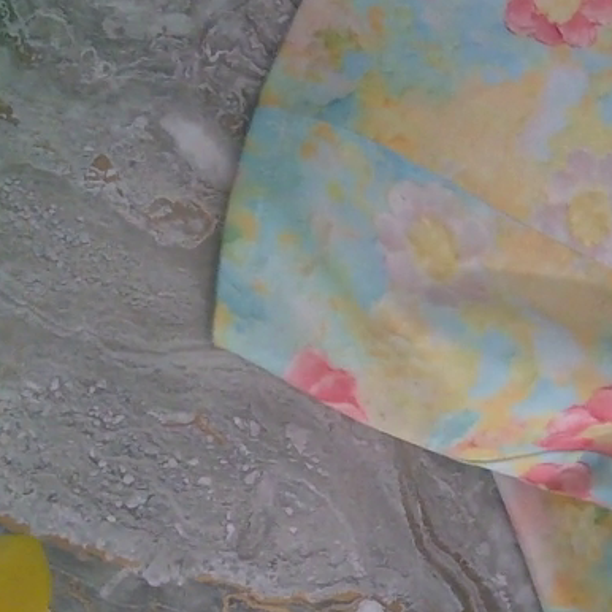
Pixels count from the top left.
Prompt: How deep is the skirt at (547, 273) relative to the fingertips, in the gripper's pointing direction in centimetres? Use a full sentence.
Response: The forward distance from the fingertips along the gripper's axis to the skirt at (547, 273) is 17.1 cm.

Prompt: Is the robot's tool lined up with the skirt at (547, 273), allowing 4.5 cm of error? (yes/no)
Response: No.

